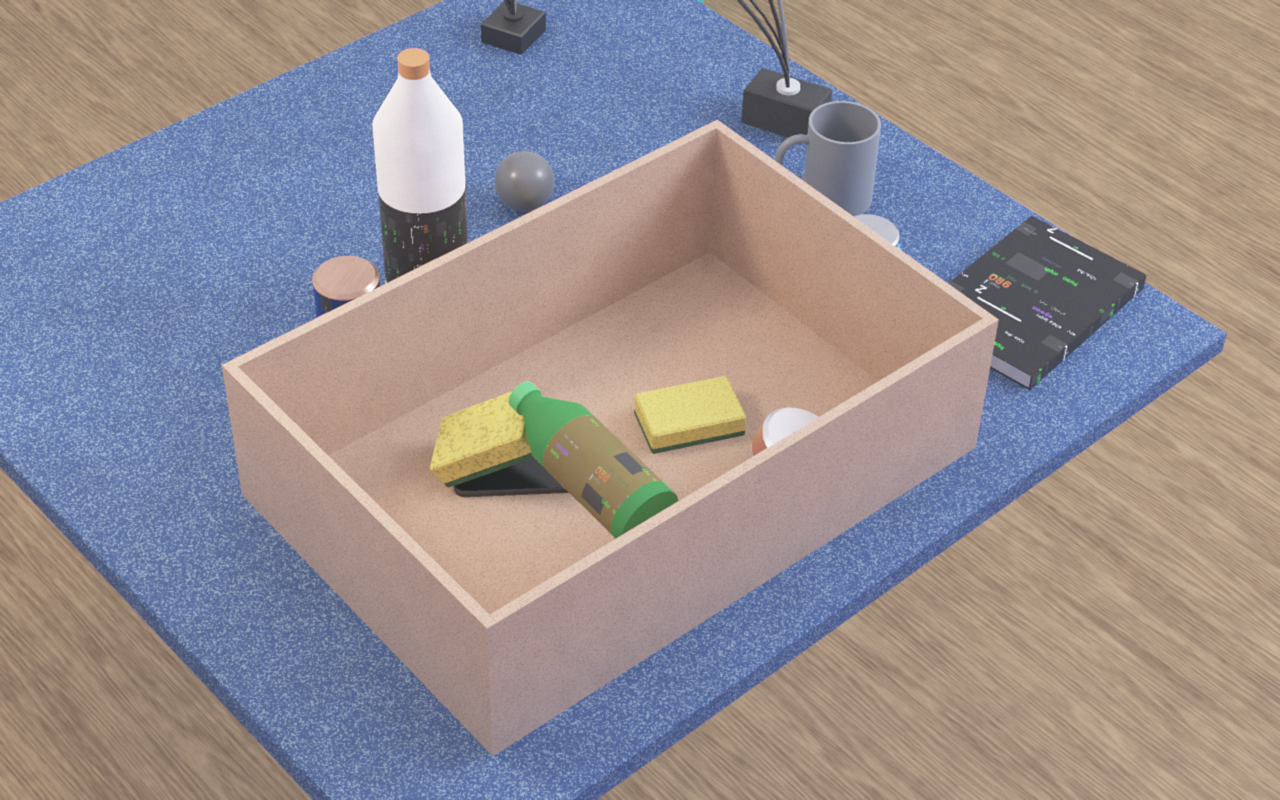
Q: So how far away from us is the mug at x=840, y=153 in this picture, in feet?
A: 7.7 feet
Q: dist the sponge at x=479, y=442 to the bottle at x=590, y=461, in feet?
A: 0.5 feet
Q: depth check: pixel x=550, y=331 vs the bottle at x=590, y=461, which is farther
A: Pixel x=550, y=331
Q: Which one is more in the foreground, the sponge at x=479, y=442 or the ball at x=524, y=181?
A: The sponge
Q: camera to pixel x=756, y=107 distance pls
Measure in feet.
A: 8.2 feet
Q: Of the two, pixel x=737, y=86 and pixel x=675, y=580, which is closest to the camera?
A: Pixel x=675, y=580
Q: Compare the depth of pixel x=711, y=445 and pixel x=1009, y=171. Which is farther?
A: Pixel x=1009, y=171
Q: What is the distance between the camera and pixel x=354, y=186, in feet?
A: 8.0 feet
